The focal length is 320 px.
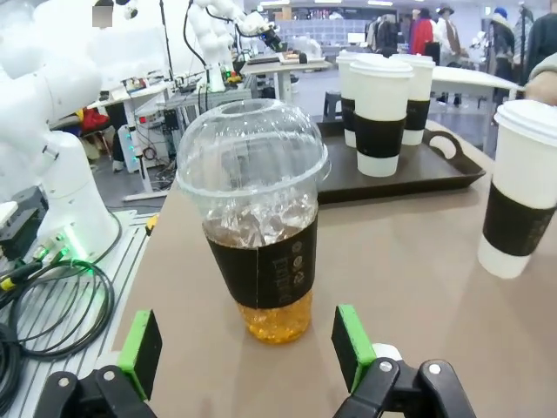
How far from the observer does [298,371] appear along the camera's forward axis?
0.219 metres

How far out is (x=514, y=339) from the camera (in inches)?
8.07

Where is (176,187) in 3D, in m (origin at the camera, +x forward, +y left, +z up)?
(0.497, 0.168, 0.047)

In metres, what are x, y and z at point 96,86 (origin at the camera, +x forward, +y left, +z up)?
(0.511, 0.359, 0.255)

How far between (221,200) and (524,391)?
0.262 metres

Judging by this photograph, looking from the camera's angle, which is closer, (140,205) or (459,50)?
(140,205)

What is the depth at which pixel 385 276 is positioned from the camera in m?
0.295

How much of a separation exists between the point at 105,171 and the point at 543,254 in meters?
3.533

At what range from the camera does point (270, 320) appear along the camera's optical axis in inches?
8.68

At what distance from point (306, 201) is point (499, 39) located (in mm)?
4451

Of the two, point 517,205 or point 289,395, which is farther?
point 517,205

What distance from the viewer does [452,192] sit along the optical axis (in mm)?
418

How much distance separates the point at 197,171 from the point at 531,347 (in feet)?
0.971

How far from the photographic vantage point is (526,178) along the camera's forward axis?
20.8 centimetres

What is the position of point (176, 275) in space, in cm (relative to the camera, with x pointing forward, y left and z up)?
(32.0, 10.9, -6.3)

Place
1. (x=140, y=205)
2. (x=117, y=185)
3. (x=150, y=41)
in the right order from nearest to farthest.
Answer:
(x=150, y=41), (x=140, y=205), (x=117, y=185)

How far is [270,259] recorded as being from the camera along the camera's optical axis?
7.14 inches

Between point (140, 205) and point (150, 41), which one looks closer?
point (150, 41)

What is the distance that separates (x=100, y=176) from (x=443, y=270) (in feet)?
10.989

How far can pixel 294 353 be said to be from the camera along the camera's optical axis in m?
0.233

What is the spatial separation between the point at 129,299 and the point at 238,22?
7.248 ft

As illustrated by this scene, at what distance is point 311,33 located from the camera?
5.427 m

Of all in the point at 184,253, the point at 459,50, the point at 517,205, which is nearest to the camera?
the point at 517,205
